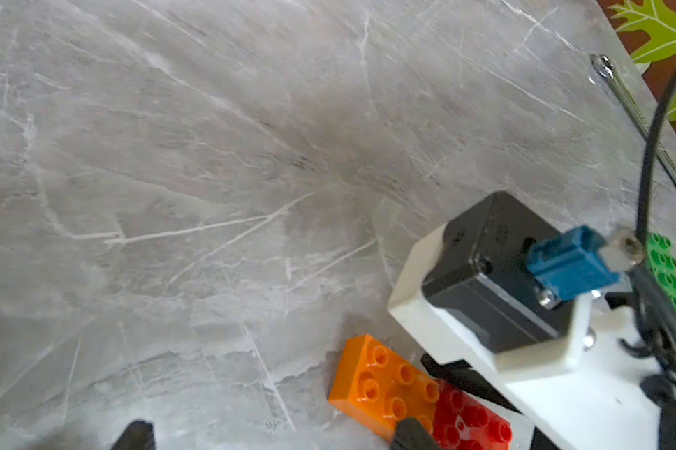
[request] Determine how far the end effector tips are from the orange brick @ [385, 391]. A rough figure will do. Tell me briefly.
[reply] The gap is 0.15m.
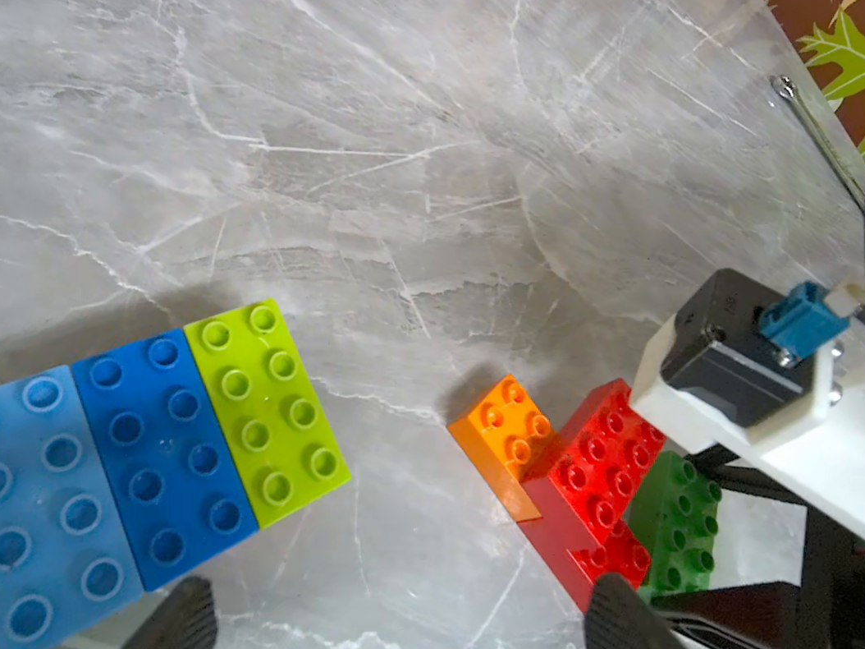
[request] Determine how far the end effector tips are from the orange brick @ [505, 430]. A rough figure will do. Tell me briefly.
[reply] The gap is 0.14m.
